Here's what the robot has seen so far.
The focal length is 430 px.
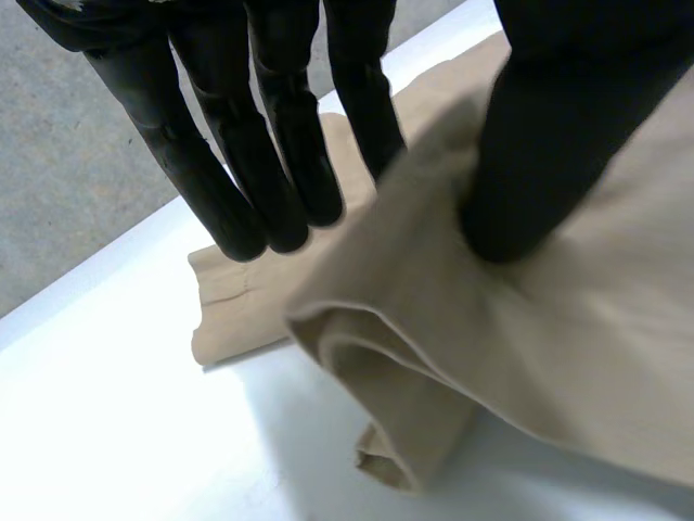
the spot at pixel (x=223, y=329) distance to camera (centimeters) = 24.9
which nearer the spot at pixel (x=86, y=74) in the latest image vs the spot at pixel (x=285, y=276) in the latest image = spot at pixel (x=285, y=276) in the latest image
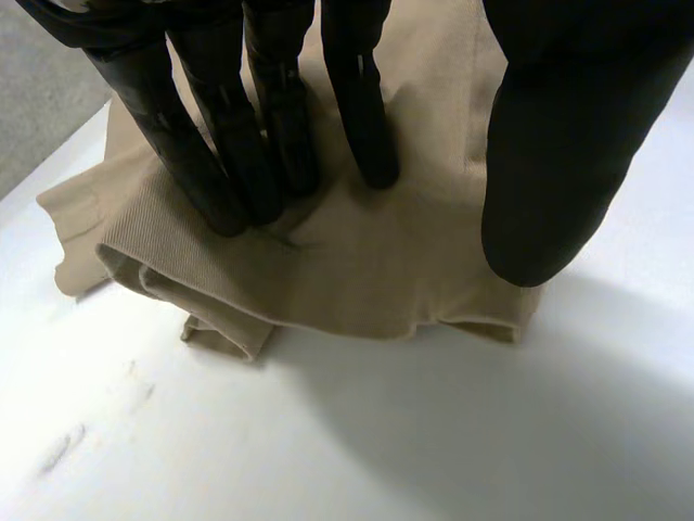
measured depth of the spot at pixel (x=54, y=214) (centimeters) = 27.3
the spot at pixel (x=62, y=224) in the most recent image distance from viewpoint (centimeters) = 27.1
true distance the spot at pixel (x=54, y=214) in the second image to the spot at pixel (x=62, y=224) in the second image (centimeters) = 0.9
